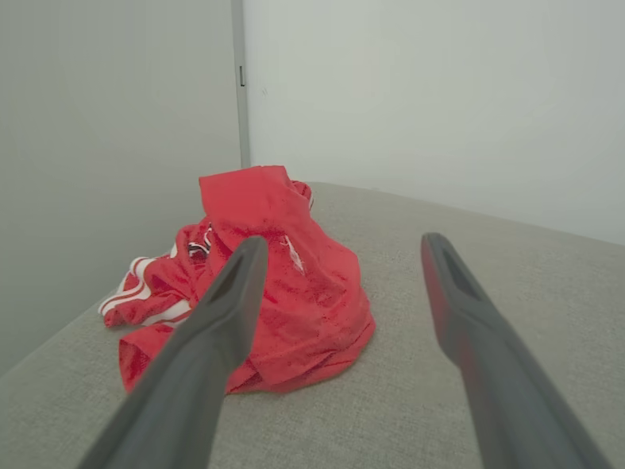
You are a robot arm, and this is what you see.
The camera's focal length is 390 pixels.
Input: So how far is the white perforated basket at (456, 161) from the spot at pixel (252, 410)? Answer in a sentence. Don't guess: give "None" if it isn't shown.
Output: None
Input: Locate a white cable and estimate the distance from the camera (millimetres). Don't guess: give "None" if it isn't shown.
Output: None
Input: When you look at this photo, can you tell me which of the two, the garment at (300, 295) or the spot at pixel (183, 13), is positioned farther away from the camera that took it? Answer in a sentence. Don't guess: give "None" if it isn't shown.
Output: As for the garment at (300, 295) and the spot at pixel (183, 13), the farther away is the spot at pixel (183, 13).
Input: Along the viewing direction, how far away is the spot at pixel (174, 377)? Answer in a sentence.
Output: The spot at pixel (174, 377) is at a depth of 69 millimeters.
